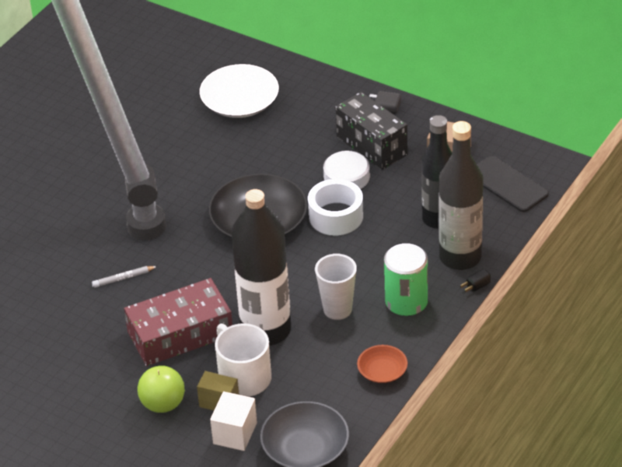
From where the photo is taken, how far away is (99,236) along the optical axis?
3.67m

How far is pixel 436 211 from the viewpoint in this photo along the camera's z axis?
3.62 m

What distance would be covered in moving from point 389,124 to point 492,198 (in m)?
0.24

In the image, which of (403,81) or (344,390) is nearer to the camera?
(344,390)

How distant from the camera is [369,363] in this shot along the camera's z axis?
341.0 centimetres

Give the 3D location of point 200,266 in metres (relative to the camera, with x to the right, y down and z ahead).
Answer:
(-0.199, 0.059, 3.604)

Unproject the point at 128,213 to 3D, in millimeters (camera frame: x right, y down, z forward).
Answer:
(-332, -36, 3662)

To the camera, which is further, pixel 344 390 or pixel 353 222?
pixel 353 222

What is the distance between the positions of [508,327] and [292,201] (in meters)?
0.90

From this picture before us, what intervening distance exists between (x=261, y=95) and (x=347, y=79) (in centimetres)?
17.4

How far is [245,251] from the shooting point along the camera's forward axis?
3.31m

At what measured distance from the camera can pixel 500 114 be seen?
5003 millimetres

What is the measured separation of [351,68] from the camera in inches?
203.12

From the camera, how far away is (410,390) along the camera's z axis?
3368 millimetres

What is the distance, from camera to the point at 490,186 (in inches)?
146.13

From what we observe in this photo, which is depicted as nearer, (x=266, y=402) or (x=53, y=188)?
(x=266, y=402)

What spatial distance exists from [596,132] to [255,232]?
1848mm
